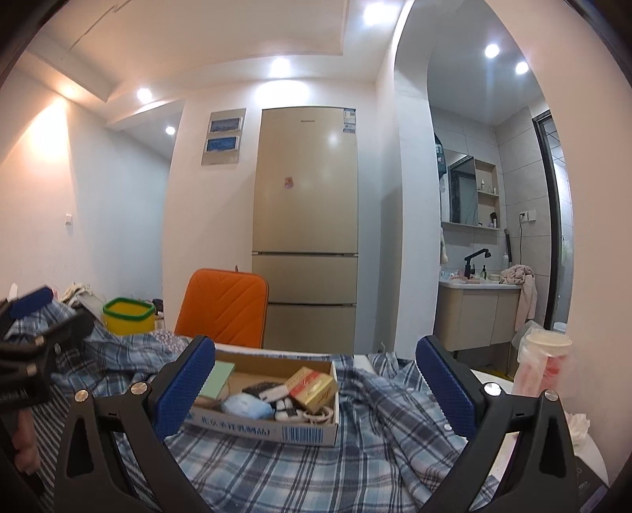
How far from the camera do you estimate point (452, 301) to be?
1.257 meters

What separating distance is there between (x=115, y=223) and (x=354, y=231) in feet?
9.560

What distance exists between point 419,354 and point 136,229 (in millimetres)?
3563

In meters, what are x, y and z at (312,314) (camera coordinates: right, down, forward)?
(-0.018, 0.238, 1.179)

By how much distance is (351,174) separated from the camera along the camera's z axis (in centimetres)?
115.0

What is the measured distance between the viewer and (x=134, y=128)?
1.924 m

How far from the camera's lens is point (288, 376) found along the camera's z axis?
16.49 inches

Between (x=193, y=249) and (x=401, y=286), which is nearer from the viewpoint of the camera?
(x=401, y=286)

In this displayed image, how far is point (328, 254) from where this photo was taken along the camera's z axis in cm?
116.7

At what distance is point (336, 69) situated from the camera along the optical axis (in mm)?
1481

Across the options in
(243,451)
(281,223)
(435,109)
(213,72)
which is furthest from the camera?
(435,109)

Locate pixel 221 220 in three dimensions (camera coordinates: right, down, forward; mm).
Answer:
(-693, -337, 1667)

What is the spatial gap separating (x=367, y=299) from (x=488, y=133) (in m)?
1.958

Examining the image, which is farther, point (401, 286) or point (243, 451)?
point (401, 286)

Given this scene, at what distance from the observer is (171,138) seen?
93.27 inches

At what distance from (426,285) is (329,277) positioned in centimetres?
55.3

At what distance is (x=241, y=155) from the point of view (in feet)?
5.386

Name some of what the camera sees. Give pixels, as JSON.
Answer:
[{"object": "bag", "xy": [544, 363]}]
